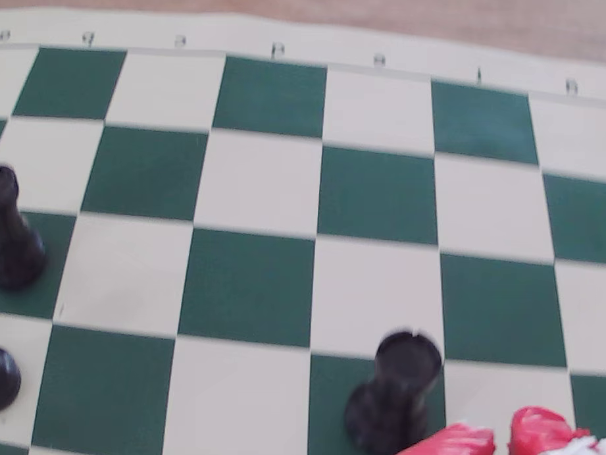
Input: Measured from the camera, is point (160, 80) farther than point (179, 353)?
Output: yes
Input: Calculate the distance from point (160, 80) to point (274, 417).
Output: 13.5 centimeters
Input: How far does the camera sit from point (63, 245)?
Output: 24.0 centimeters
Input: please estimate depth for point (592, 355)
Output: 23.3 centimeters
